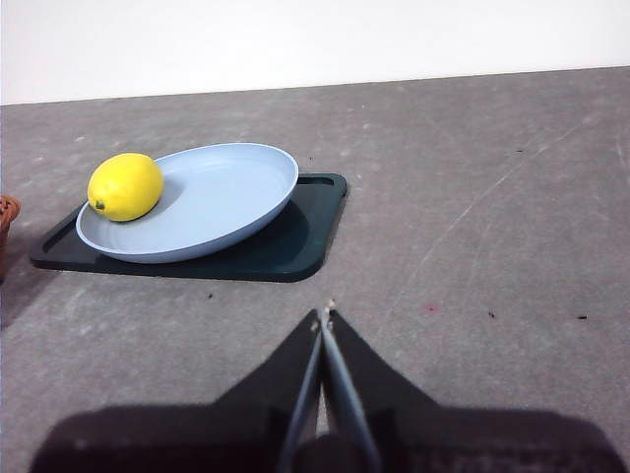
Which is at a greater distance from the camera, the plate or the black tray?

The plate sits farther back.

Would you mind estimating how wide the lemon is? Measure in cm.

Approximately 6.8 cm.

